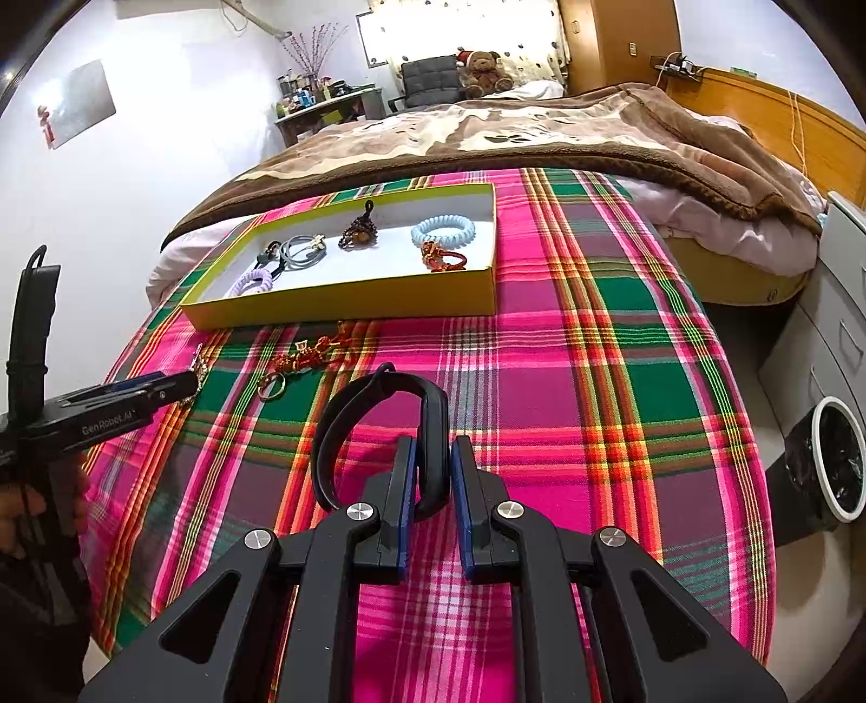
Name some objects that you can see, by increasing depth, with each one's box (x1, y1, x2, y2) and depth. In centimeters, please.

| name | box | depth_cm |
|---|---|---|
| yellow and white box | [181, 183, 496, 330] | 18.6 |
| gold ring | [257, 372, 287, 402] | 20.0 |
| purple coiled hair tie | [228, 268, 274, 297] | 27.8 |
| light blue coiled bracelet | [411, 215, 476, 249] | 27.9 |
| brown floral blanket | [163, 83, 821, 247] | 79.1 |

